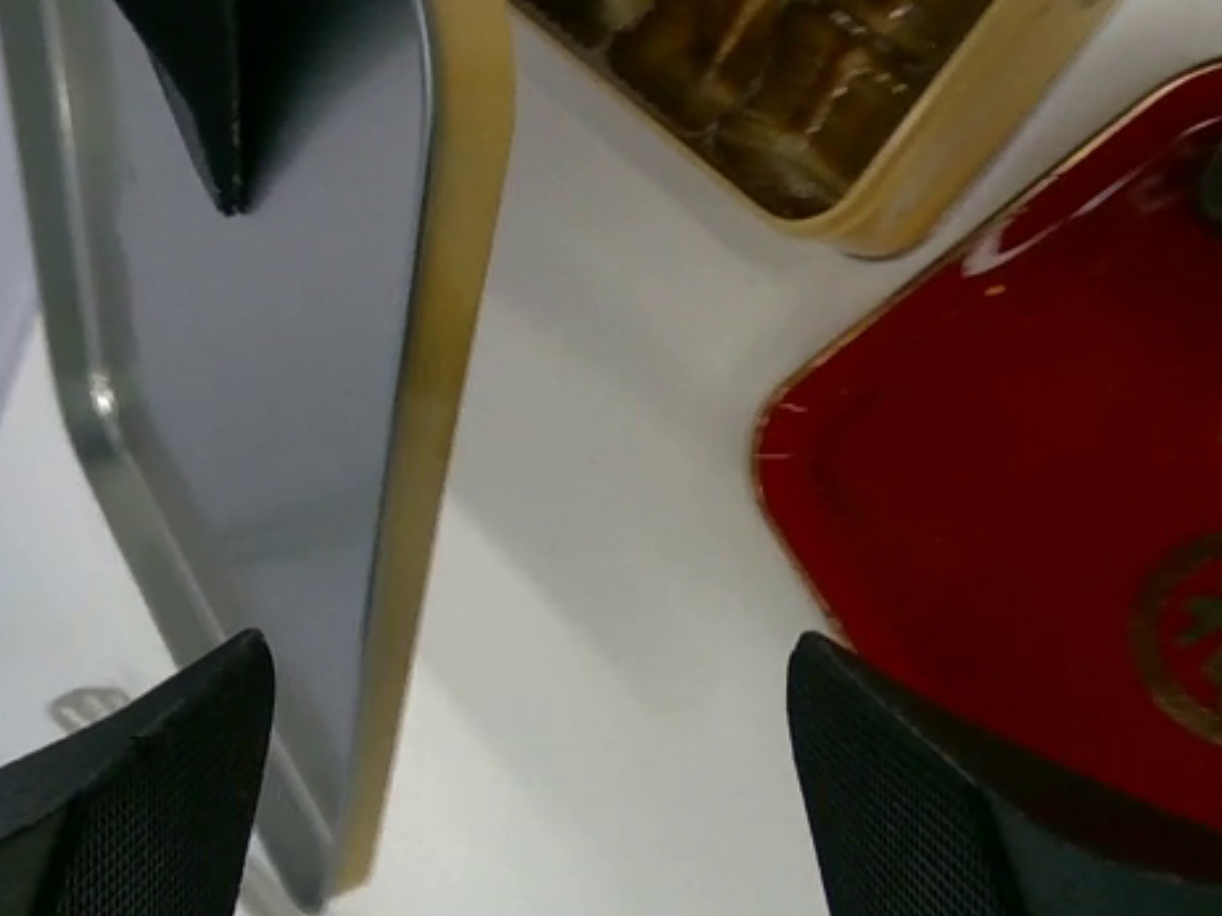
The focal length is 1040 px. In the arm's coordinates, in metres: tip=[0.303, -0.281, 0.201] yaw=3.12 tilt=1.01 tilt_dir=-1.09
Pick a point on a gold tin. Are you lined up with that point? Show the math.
Gold tin: at (843, 51)
Going straight down, the gripper lands at: (921, 577)
Error right in the image ≈ -0.018 m
Error up in the image ≈ 0.147 m
Image right, in the arm's axes = (cos(yaw), sin(yaw)) = (cos(3.12), sin(3.12)) = (-1.000, 0.022)
Image up, in the arm's axes = (-sin(yaw), cos(yaw)) = (-0.022, -1.000)
Move = error right * image right + error up * image up = -0.018 * (-1.000, 0.022) + 0.147 * (-0.022, -1.000) = (0.015, -0.147) m
Target = tip + move = (0.303, -0.281) + (0.015, -0.147) = (0.318, -0.428) m
Length of the move = sqrt(0.015^2 + (-0.147)^2) = 0.148 m
Lined up (within 0.02 m)? 0.148 >= 0.02, so no
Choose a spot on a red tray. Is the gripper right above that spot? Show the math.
Red tray: at (1083, 489)
Going straight down, the gripper lands at: (921, 577)
Error right in the image ≈ 0.042 m
Error up in the image ≈ 0.026 m
Image right, in the arm's axes = (cos(yaw), sin(yaw)) = (cos(3.12), sin(3.12)) = (-1.000, 0.022)
Image up, in the arm's axes = (-sin(yaw), cos(yaw)) = (-0.022, -1.000)
Move = error right * image right + error up * image up = 0.042 * (-1.000, 0.022) + 0.026 * (-0.022, -1.000) = (-0.043, -0.025) m
Target = tip + move = (0.303, -0.281) + (-0.043, -0.025) = (0.260, -0.306) m
Length of the move = sqrt((-0.043)^2 + (-0.025)^2) = 0.050 m
Lined up (within 0.02 m)? 0.050 >= 0.02, so no
